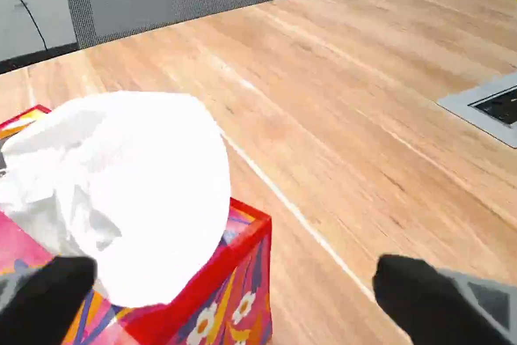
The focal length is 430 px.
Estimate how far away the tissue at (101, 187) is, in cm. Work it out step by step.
True size ≈ 10.9 cm
Endpoints: (48, 251), (180, 93)
Size in pixels = √((180 - 48)² + (251 - 93)²) = 206 px
Distance from the camera = focal length · true size / size in pixels = 430 · 10.9 / 206 = 22.8 cm
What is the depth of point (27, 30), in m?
2.285
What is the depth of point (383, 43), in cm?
71.0
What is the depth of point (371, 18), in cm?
81.1
